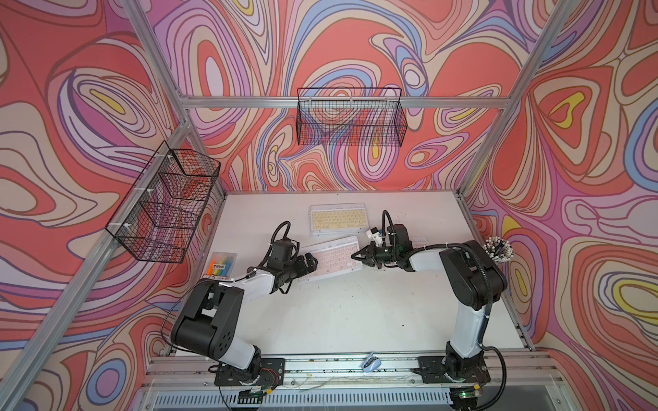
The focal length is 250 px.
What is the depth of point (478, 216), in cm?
115.2
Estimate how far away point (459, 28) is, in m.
0.77
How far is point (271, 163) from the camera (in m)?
1.14
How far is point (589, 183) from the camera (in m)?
0.65
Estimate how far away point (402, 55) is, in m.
0.82
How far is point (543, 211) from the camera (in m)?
0.78
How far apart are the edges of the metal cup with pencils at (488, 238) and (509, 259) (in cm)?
8.7
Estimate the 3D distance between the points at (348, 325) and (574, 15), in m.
1.11
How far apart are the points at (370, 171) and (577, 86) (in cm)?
71.4
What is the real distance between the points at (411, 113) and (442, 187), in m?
0.46
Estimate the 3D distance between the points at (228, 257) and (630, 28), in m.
1.28
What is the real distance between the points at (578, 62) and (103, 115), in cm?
123.6
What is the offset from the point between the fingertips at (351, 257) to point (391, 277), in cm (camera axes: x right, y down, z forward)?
15.3, 7.6, 1.3
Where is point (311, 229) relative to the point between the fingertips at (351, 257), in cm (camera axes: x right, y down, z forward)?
-16.0, -9.9, 13.0
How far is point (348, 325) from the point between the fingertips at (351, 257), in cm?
23.3
